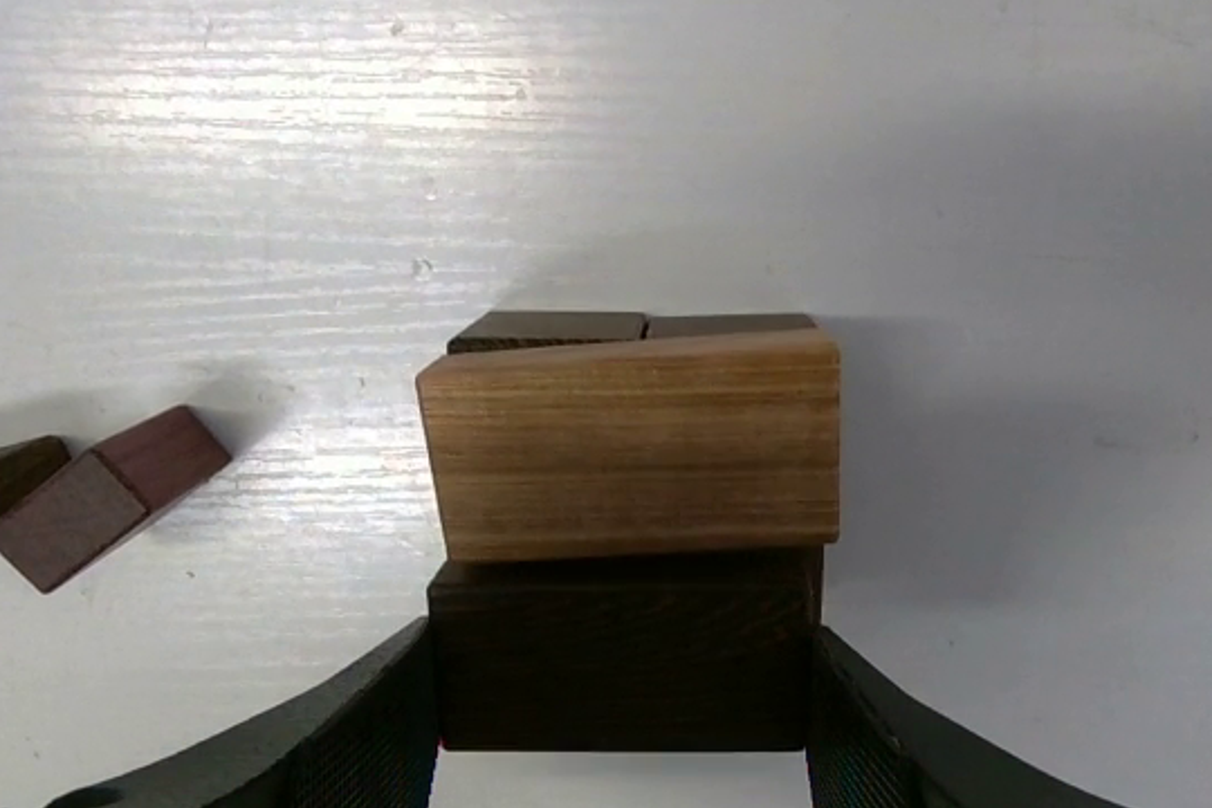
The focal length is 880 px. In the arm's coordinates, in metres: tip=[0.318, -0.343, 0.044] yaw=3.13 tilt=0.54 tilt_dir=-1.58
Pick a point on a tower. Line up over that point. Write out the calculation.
Tower: pixel (629, 503)
Spot straight below the gripper: (624, 635)
Error right in the image ≈ 0.002 m
Error up in the image ≈ 0.027 m
Image right, in the arm's axes = (cos(yaw), sin(yaw)) = (cos(3.13), sin(3.13)) = (-1.000, 0.012)
Image up, in the arm's axes = (-sin(yaw), cos(yaw)) = (-0.012, -1.000)
Move = error right × image right + error up × image up = 0.002 × (-1.000, 0.012) + 0.027 × (-0.012, -1.000) = (-0.002, -0.027) m
New position = tip + move = (0.318, -0.343) + (-0.002, -0.027) = (0.316, -0.370) m
Length of the move = √((-0.002)² + (-0.027)²) = 0.027 m
Lined up already (within 0.02 m)? 0.027 ≥ 0.02, so no
